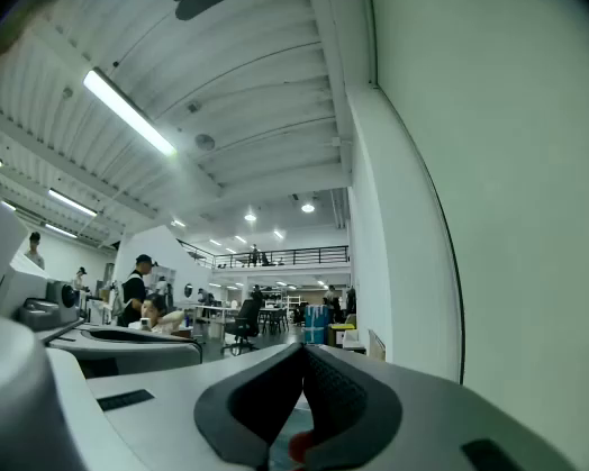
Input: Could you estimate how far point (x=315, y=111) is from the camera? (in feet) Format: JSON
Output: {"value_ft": 5.1}
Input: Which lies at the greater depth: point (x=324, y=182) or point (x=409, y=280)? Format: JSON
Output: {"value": "point (x=324, y=182)"}
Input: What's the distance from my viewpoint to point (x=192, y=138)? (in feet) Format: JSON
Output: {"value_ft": 5.8}
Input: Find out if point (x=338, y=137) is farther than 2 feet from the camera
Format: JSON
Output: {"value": true}
